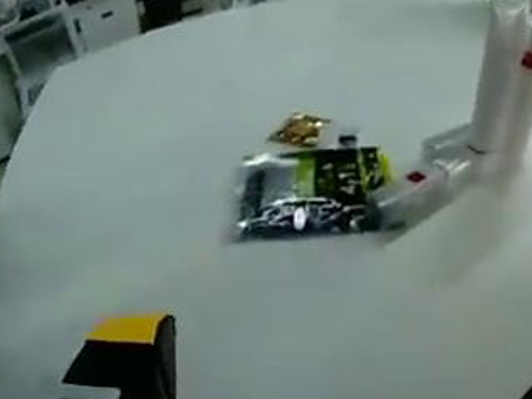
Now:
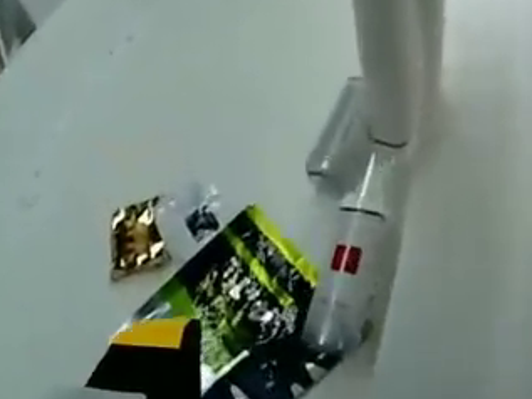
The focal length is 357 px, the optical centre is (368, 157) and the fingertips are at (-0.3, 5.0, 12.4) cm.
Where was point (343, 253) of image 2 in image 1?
[415, 175]
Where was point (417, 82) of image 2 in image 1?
[504, 120]
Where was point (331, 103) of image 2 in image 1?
[455, 125]
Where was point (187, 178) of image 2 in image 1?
[348, 120]
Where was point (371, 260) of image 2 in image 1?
[428, 189]
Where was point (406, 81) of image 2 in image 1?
[497, 115]
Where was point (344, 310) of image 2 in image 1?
[397, 204]
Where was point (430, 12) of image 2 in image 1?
[528, 90]
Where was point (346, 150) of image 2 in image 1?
[452, 146]
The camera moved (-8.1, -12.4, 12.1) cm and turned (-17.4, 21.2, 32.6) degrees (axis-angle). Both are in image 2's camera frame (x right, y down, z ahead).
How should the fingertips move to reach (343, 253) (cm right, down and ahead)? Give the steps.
Same point in image 1: (415, 175)
Lens distortion: small
Without the rotation = (415, 175) rotated by (17.4, -21.2, -32.6) degrees = (257, 77)
Shift in y = 77 - 253 = -176 px
Pixels from centre = 77 - 157 = -80 px
Depth = (focal length * move down - pixels from centre * move ahead) / shift = (357 * (-12.4) - (-80) * 12.1) / (-176) = (-4426.8 - (-968)) / (-176) = -3458.8 / (-176) = 19.7 cm
Right of the camera = (x - centre x) * depth / focal length = (343 - 368) * 19.7 / 357 = -1.4 cm
Down from the camera = (y - centre y) * depth / focal length = (253 - 157) * 19.7 / 357 = 5.3 cm
From the fingertips = (right, down, depth) - fingertips = (-1.4, 5.3, 19.7) - (-0.3, 5.0, 12.4) = (-1.1, 0.3, 7.3) cm
Between the fingers? no
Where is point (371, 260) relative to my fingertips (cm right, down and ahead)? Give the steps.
Same point in image 1: (428, 189)
Lens distortion: small
Without the rotation = (428, 189) rotated by (17.4, -21.2, -32.6) degrees = (277, 83)
Shift in y = 83 - 260 = -177 px
Pixels from centre = 83 - 157 = -74 px
Depth = (focal length * move down - pixels from centre * move ahead) / shift = (357 * (-12.4) - (-74) * 12.1) / (-177) = (-4426.8 - (-895.4)) / (-177) = -3531.4 / (-177) = 20.0 cm
Right of the camera: about 0.2 cm
Down from the camera: about 6.0 cm
From the fingertips = (right, down, depth) - fingertips = (0.2, 6.0, 20.0) - (-0.3, 5.0, 12.4) = (0.5, 1.0, 7.6) cm
Between the fingers? no
